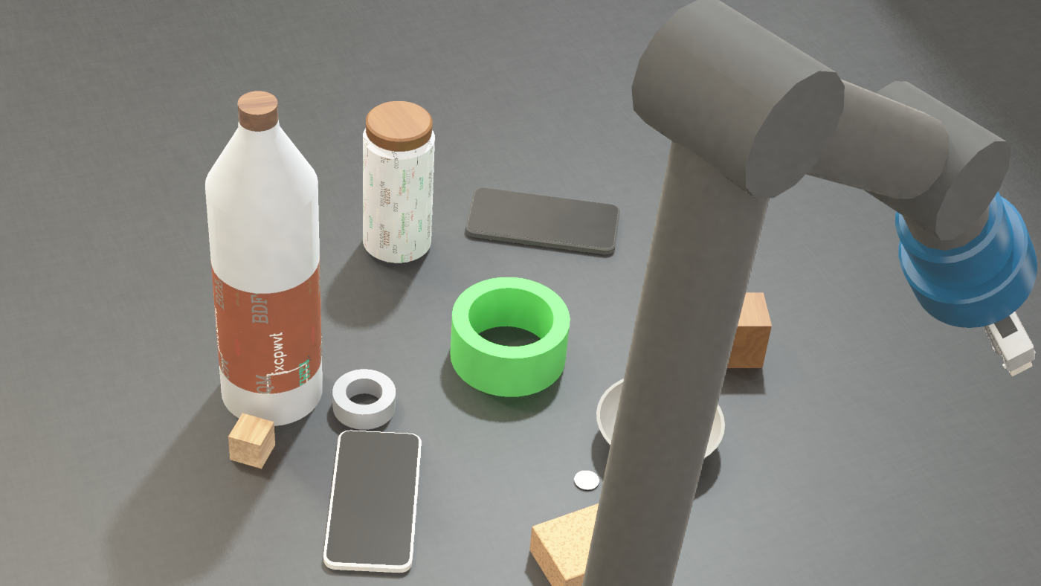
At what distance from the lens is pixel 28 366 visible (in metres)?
1.535

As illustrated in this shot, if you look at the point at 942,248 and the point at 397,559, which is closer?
the point at 942,248

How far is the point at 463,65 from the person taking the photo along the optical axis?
6.264 ft

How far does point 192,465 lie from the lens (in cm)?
146.2

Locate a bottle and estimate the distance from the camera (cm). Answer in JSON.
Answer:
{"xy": [265, 268], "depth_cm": 137.8}

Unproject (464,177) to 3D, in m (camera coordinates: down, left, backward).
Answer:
(-0.117, 0.057, -1.767)

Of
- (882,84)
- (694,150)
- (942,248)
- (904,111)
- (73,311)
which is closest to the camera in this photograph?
(694,150)

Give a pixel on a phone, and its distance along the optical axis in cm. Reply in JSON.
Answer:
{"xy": [373, 502], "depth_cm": 143.4}

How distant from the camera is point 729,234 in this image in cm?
82.4

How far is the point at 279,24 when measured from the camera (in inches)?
76.59

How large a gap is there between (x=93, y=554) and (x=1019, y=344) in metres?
0.731

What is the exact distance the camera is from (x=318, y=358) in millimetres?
1491

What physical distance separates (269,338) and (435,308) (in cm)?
23.1

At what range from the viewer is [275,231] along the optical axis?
4.446 ft

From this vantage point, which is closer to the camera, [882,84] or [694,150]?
[694,150]

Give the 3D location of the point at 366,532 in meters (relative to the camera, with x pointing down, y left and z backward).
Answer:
(0.193, 0.124, -1.411)

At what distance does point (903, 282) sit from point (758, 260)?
14.1 centimetres

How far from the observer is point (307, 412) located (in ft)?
4.959

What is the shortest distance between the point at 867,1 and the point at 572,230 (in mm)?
576
